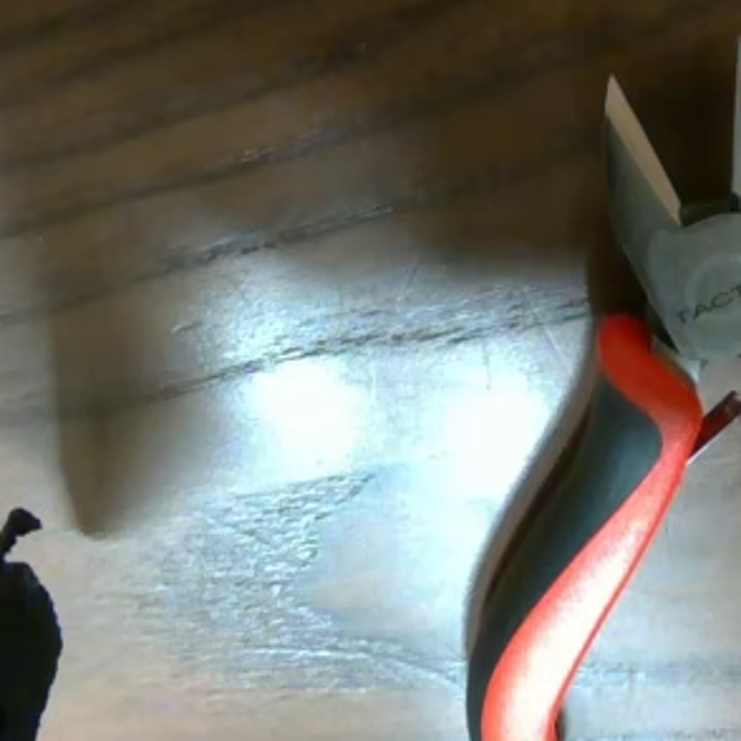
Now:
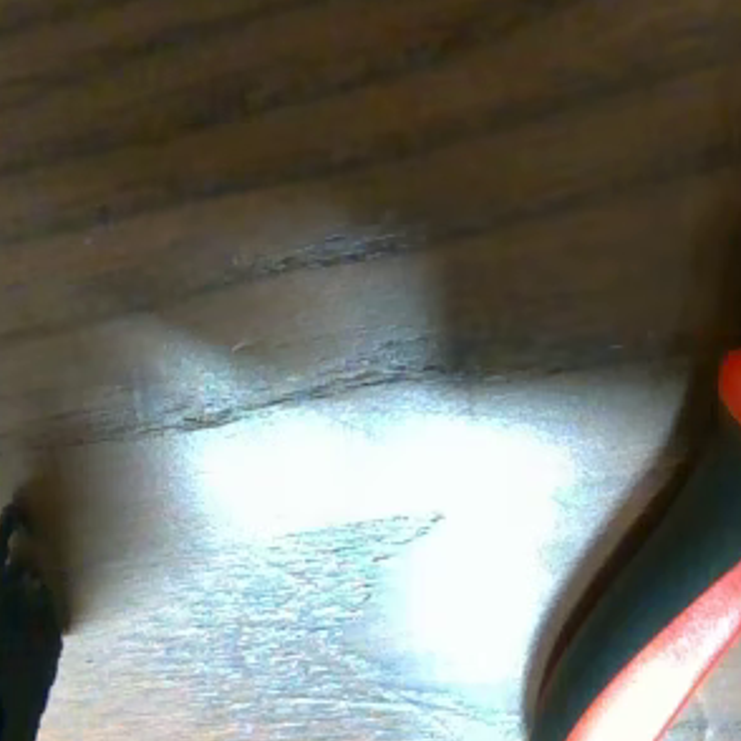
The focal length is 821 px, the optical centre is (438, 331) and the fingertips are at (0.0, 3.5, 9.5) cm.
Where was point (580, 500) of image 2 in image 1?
[495, 458]
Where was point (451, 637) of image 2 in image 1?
[393, 589]
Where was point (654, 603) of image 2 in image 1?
[555, 556]
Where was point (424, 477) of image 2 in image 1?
[353, 440]
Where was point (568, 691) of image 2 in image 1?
[491, 637]
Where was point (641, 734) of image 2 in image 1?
[551, 684]
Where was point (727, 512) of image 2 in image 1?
[610, 468]
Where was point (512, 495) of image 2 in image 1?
[433, 455]
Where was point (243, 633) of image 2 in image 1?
[206, 589]
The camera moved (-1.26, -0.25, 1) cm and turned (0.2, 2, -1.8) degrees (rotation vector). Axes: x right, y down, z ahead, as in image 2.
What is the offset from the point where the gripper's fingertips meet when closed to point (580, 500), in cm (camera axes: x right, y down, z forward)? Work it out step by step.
Same point in image 1: (495, 458)
Lens distortion: small
Corrected for the turn = (495, 458) rotated by (-0.2, -2, 1.8) degrees = (462, 462)
Disparity in x = 462 - 580 = -118 px
Pixels from centre = 462 - 438 = 24 px
Depth = (focal length · move right - pixels from centre · move ahead) / disparity = (821 · (-1.26) - 24 · 1) / (-118) = (-1034.46 - 24) / (-118) = -1058.46 / (-118) = 9.0 cm
Right of the camera = (x - centre x) · depth / focal length = (580 - 438) · 9.0 / 821 = 1.6 cm
Down from the camera = (y - centre y) · depth / focal length = (500 - 331) · 9.0 / 821 = 1.9 cm
Offset = (right, down, depth) - fingertips = (1.6, 1.9, 9.0) - (0.0, 3.5, 9.5) = (1.6, -1.6, -0.5) cm
Would the fingertips close on that exact spot? maybe
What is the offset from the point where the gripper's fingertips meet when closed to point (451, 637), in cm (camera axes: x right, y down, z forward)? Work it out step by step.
Same point in image 1: (393, 589)
Lens distortion: small
Corrected for the turn = (393, 589) rotated by (-0.2, -2, 1.8) degrees = (356, 591)
Disparity in x = 356 - 451 = -95 px
Pixels from centre = 356 - 438 = -82 px
Depth = (focal length · move right - pixels from centre · move ahead) / disparity = (821 · (-1.26) - (-82) · 1) / (-95) = (-1034.46 - (-82)) / (-95) = -952.46 / (-95) = 10.0 cm
Right of the camera = (x - centre x) · depth / focal length = (451 - 438) · 10.0 / 821 = 0.2 cm
Down from the camera = (y - centre y) · depth / focal length = (637 - 331) · 10.0 / 821 = 3.7 cm
Offset = (right, down, depth) - fingertips = (0.2, 3.7, 10.0) - (0.0, 3.5, 9.5) = (0.2, 0.2, 0.5) cm
Would the fingertips close on that exact spot? yes
